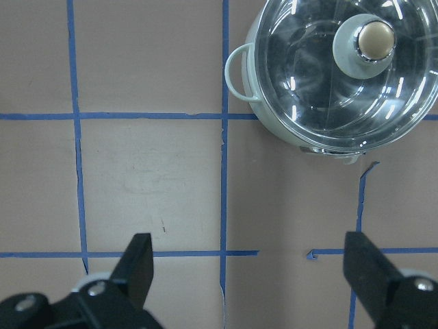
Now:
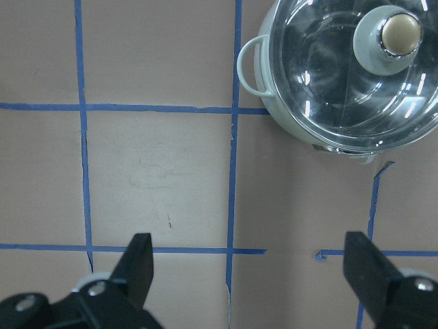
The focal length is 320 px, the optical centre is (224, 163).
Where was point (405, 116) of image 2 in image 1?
[386, 118]
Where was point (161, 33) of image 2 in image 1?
[152, 43]
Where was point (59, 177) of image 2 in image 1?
[53, 185]
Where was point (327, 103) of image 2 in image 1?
[312, 107]
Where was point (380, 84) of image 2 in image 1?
[362, 88]
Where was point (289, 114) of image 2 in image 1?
[276, 117]
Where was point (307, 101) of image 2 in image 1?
[294, 106]
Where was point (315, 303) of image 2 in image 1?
[307, 303]
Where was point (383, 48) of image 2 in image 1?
[360, 53]
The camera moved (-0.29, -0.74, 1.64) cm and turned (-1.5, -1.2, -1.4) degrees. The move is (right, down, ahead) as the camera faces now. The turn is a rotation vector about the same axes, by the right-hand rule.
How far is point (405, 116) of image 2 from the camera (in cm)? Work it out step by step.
Match in image 1: (386, 118)
Lens distortion: small
With the camera's turn undone = (386, 118) rotated by (1.5, 1.2, 1.4) degrees = (396, 113)
Parallax in x = 396 - 405 = -9 px, too small to triangulate
Estimated depth: about 40.9 cm
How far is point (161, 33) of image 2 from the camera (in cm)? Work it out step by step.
Match in image 1: (152, 43)
Lens distortion: small
With the camera's turn undone = (152, 43) rotated by (1.5, 1.2, 1.4) degrees = (161, 32)
Parallax in y = 32 - 33 = -1 px, too small to triangulate
Estimated depth: about 48.5 cm
